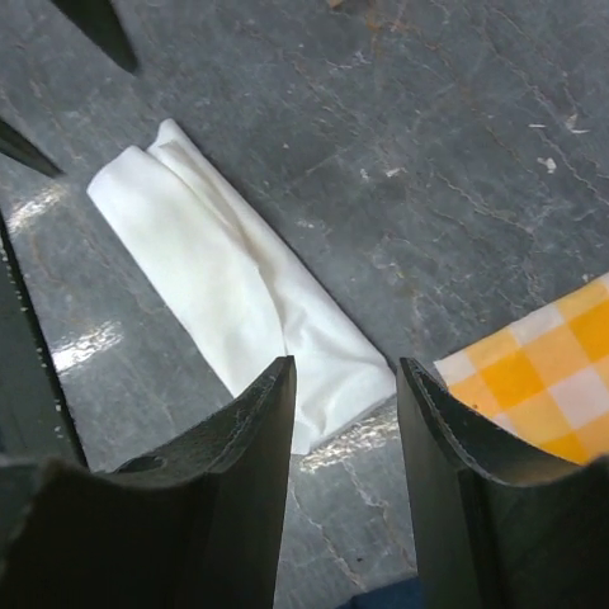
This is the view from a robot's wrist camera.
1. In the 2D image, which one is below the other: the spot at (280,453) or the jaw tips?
the spot at (280,453)
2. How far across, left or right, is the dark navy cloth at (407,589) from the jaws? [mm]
33 millimetres to the right
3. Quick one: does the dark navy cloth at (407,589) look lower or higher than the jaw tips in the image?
lower
